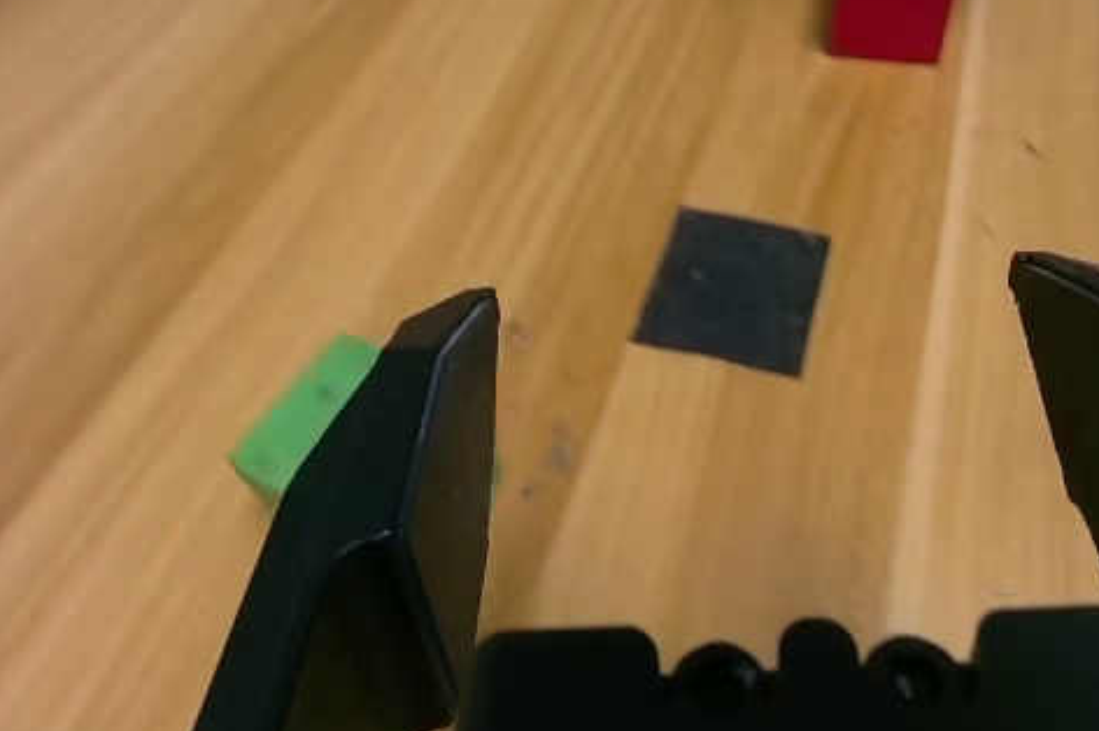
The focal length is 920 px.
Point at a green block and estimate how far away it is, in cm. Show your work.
Position in the image: (268, 457)
Opposite edges: (251, 483), (352, 338)
Span in the image = sqrt((352 - 251)^2 + (483 - 338)^2) = 177 px
Actual span: about 4.1 cm
Depth = focal length * actual span / span in the image = 920 * 4.1 / 177 = 21.3 cm
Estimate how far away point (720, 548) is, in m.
0.226
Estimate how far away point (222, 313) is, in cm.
28.0
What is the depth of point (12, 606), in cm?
22.1
